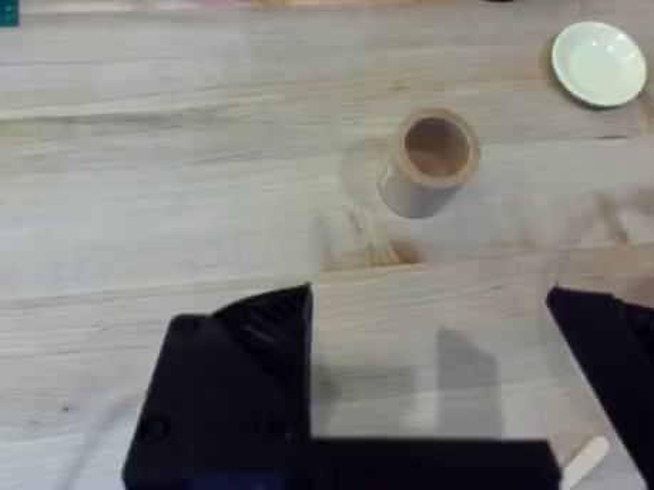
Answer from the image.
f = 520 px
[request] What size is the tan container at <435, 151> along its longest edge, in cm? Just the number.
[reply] 7.8
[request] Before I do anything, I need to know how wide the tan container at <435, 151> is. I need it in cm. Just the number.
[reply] 5.5
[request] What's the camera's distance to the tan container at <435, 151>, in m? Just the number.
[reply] 0.369
